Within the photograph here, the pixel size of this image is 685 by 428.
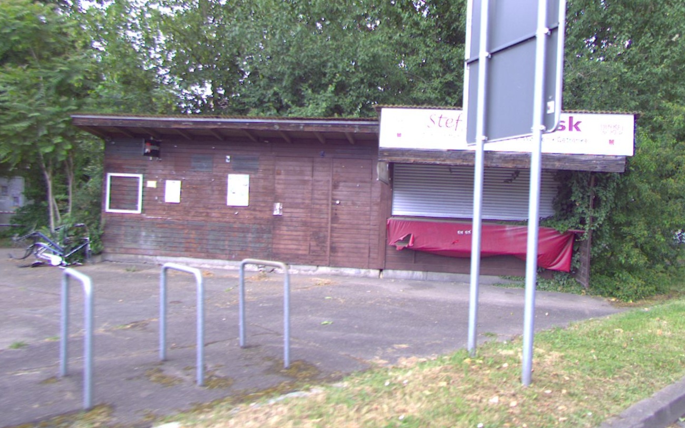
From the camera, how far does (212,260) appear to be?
1060 centimetres

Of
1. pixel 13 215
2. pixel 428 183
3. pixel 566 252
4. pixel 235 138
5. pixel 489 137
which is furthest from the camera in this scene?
pixel 13 215

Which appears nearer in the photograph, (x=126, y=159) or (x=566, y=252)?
(x=566, y=252)

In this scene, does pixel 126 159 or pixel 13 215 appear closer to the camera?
pixel 126 159

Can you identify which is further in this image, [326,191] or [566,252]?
[326,191]

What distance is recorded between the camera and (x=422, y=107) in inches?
324

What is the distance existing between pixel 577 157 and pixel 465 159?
1650 millimetres

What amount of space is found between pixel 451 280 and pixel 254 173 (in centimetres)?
431

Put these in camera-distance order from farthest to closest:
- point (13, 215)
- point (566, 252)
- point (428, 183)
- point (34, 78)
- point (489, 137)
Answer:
point (13, 215) > point (34, 78) > point (428, 183) > point (566, 252) > point (489, 137)

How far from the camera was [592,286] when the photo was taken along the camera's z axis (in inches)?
359

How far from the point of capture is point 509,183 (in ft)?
31.4

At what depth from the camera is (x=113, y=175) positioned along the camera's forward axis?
10.9 m

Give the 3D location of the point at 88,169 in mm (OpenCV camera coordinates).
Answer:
(-6077, -1037, 12872)

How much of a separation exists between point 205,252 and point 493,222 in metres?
5.61

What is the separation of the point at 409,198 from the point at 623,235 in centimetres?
398

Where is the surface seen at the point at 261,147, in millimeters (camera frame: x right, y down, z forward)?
(-1580, -1254, 10392)

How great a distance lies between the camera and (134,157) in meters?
10.9

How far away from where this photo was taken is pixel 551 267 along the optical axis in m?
9.33

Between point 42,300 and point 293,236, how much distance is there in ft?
14.1

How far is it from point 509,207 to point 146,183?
7180 millimetres

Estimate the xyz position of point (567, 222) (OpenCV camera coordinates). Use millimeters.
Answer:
(3841, 134, 8799)

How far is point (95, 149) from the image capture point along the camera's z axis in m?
12.3

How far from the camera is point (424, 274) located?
984 cm
